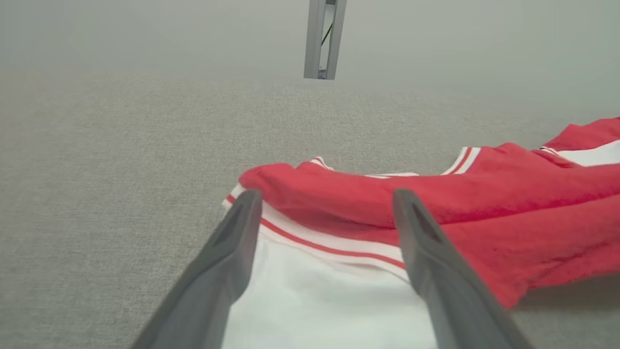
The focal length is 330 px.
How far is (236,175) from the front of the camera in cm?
23.5

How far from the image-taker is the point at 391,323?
0.470 feet

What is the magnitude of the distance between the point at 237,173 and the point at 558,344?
21.7 cm

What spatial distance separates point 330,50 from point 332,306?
64.8 centimetres

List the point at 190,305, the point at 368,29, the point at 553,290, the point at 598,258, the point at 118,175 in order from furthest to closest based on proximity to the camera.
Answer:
1. the point at 368,29
2. the point at 118,175
3. the point at 553,290
4. the point at 598,258
5. the point at 190,305

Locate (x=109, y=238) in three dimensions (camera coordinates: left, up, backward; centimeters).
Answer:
(11.1, -3.6, -18.7)

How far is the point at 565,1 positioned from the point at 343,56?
19.00 inches

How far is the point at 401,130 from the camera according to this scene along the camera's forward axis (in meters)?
0.307

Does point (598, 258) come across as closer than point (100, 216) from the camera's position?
Yes

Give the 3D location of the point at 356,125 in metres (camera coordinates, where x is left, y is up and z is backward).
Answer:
(-0.044, 0.046, -0.308)

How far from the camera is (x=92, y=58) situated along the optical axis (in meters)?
0.681

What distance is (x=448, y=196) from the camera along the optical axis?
171mm

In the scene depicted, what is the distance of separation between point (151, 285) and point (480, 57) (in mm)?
783

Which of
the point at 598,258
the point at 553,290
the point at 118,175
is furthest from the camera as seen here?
the point at 118,175

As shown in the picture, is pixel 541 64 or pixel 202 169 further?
pixel 541 64

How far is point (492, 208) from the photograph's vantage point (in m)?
0.167

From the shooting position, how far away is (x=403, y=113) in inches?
13.53

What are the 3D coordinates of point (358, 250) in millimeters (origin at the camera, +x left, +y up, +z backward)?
(-25, -39, -168)

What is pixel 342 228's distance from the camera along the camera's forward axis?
18.2cm

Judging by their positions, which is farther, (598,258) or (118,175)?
(118,175)

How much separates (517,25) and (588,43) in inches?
7.51

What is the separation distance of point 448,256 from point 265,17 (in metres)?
0.671

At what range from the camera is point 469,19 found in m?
0.663
